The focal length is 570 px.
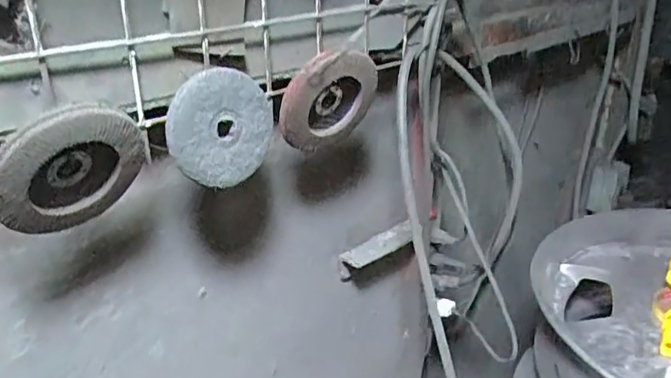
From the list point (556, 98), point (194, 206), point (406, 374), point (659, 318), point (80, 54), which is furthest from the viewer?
point (556, 98)

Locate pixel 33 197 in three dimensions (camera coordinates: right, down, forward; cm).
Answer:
(-18.5, 0.5, 34.9)

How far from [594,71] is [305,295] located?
2.102ft

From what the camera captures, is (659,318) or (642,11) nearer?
(659,318)

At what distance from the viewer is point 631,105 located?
1004mm

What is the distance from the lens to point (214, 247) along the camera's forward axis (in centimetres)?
53.6

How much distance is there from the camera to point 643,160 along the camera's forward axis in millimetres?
1307

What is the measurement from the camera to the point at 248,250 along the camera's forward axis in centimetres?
56.7

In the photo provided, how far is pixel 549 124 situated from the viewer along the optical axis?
3.230 ft

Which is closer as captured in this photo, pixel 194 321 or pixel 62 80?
pixel 62 80

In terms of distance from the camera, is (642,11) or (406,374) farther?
(642,11)

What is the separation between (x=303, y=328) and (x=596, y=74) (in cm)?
66.9

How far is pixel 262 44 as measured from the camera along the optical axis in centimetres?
44.5

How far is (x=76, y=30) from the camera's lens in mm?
363

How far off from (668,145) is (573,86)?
51.4 cm

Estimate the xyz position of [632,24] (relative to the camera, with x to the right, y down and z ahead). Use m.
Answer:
(0.496, -0.274, 0.956)

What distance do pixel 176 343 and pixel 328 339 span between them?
20.0 centimetres

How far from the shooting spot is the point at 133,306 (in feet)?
1.620

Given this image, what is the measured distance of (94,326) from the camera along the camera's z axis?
475mm

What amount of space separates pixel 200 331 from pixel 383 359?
0.303m

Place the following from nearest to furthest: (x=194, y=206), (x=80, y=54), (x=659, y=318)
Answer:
(x=80, y=54)
(x=194, y=206)
(x=659, y=318)

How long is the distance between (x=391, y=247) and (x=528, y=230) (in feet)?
2.028

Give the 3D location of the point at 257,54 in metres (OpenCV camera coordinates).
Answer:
(-0.061, -0.105, 0.446)
